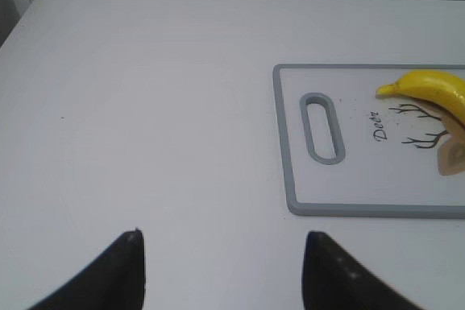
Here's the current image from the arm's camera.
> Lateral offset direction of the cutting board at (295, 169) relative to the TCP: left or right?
Right, I think.
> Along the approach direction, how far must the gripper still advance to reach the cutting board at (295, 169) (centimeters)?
It's 28.2 cm.
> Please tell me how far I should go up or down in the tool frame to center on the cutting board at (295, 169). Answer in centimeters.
Shift 8.4 cm down.
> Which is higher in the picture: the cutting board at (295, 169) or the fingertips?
The cutting board at (295, 169) is higher in the picture.
